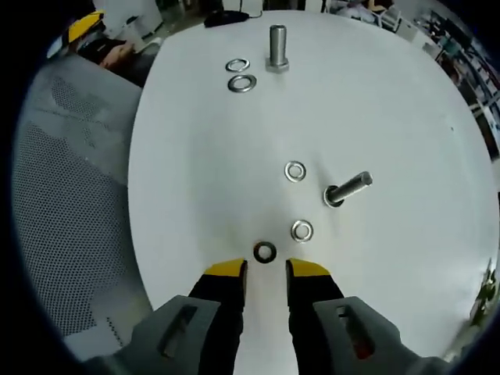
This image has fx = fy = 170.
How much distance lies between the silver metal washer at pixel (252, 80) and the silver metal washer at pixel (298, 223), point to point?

About 17.6 centimeters.

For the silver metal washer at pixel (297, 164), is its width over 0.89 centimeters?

Yes.

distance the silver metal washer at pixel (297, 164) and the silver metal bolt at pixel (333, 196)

About 4.5 centimeters.

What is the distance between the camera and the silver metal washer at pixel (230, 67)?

About 18.8 centimeters.

